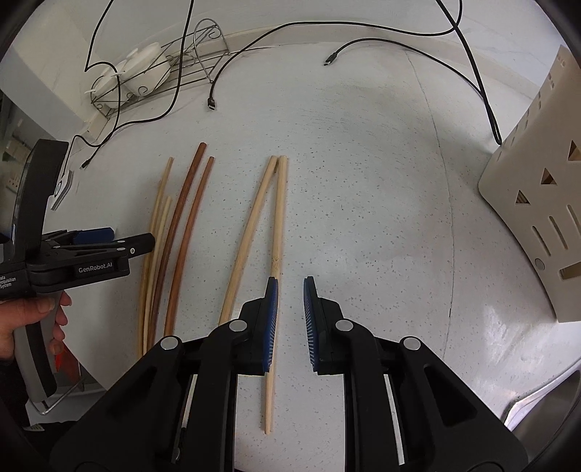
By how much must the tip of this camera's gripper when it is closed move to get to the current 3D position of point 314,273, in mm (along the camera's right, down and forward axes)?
(18, -4, 34)

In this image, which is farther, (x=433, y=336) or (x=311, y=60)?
(x=311, y=60)

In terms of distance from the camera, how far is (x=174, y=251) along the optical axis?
0.19m

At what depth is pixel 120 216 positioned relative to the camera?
225mm

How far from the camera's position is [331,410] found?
0.13 meters

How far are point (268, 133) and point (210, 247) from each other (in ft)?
0.41

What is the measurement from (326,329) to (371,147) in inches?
6.59

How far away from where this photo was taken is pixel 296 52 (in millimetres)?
262

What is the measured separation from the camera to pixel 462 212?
0.15m

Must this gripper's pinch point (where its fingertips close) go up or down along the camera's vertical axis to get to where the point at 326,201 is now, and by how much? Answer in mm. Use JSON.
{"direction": "up", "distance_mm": 59}

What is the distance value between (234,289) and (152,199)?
148mm

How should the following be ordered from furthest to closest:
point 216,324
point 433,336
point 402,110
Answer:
point 402,110 > point 216,324 > point 433,336

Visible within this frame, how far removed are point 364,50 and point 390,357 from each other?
1.207 ft

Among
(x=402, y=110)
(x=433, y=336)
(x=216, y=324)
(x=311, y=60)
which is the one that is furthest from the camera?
(x=311, y=60)

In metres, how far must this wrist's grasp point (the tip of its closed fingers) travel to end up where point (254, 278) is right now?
0.05

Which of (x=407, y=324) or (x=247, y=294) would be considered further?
(x=247, y=294)

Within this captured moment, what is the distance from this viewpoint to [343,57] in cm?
23.9

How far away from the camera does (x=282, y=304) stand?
6.29 inches

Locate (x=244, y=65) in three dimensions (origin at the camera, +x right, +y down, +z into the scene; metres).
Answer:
(-0.069, -0.254, 0.273)

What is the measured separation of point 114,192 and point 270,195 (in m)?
0.24

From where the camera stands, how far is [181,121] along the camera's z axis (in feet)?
0.83

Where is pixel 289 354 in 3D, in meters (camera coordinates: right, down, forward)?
(0.001, 0.092, 0.147)

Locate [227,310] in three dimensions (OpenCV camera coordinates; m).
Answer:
(-0.048, 0.064, 0.164)

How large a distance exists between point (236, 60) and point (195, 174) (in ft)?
0.76

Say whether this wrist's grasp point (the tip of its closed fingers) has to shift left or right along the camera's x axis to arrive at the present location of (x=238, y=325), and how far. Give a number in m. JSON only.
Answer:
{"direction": "left", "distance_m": 0.020}

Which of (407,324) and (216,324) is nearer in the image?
(407,324)

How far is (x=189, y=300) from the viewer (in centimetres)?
17.4
